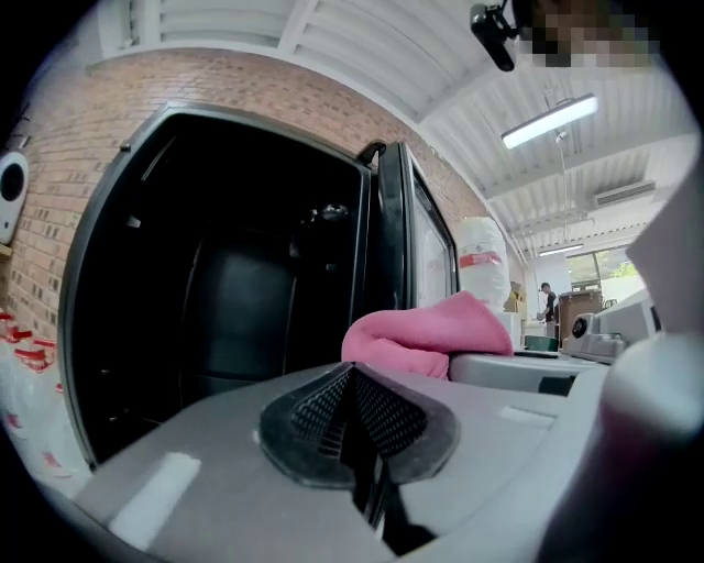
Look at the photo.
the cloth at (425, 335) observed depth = 0.10 m
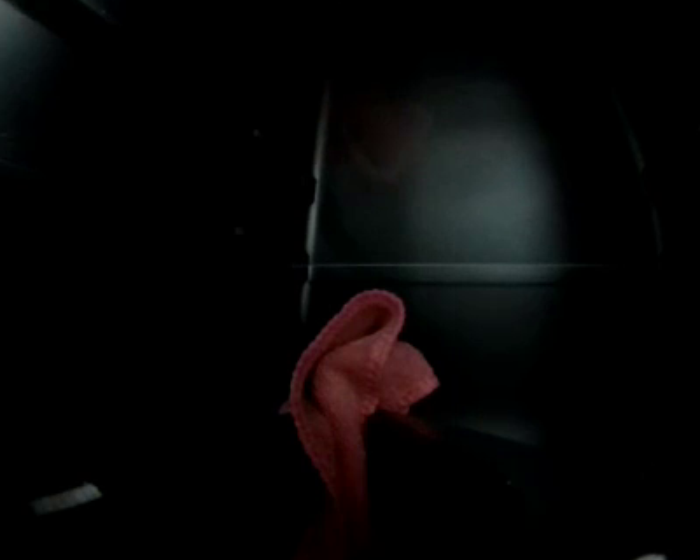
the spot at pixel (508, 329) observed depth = 0.16 m
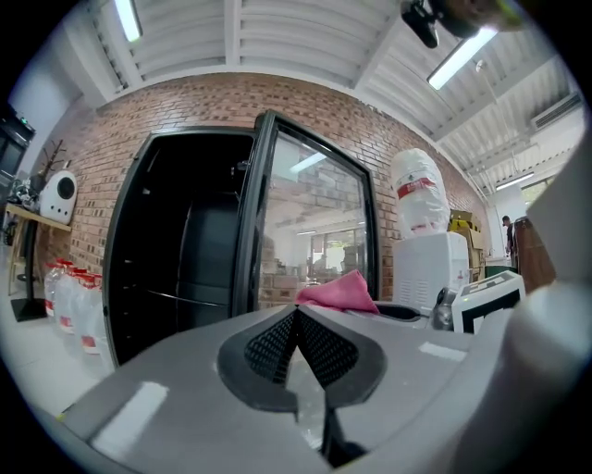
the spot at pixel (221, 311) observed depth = 0.48 m
